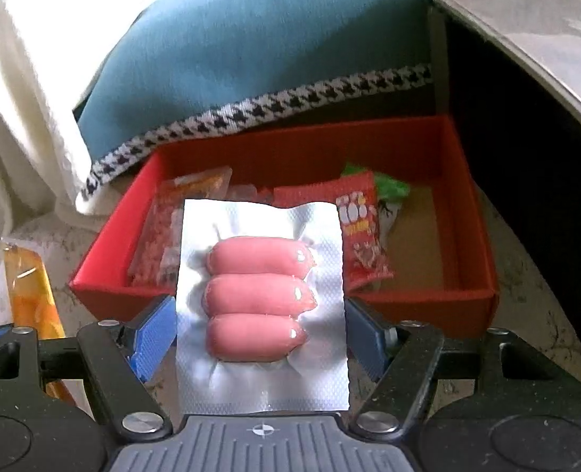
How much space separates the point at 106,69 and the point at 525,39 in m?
0.37

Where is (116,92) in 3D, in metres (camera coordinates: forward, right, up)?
(0.331, -0.162, 0.134)

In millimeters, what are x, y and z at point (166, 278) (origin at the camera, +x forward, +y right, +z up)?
(287, -92, -33)

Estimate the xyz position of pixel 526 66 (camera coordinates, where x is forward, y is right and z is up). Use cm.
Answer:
(17.3, 13.0, 8.8)

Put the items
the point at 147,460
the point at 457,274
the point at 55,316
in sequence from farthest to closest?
1. the point at 457,274
2. the point at 55,316
3. the point at 147,460

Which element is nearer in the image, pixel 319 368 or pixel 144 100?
pixel 319 368

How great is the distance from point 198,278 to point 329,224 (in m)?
0.05

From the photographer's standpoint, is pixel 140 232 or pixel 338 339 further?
pixel 140 232

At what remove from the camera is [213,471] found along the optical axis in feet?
0.16

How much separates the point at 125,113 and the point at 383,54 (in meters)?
0.25

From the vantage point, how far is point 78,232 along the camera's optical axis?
1.331 ft

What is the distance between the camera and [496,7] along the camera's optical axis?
0.22 m

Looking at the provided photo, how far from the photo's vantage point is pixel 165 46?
319 mm

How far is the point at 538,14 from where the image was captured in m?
0.20

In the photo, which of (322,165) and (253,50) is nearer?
(253,50)

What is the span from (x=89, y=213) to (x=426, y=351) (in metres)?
0.39

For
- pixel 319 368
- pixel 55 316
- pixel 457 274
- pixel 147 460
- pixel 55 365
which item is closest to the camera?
pixel 147 460

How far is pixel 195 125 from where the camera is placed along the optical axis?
13.21 inches

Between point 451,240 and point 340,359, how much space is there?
0.20 meters

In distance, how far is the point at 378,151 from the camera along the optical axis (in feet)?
1.09

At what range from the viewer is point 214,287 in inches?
5.17

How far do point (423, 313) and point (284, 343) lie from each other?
0.10 metres

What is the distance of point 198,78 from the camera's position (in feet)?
1.06
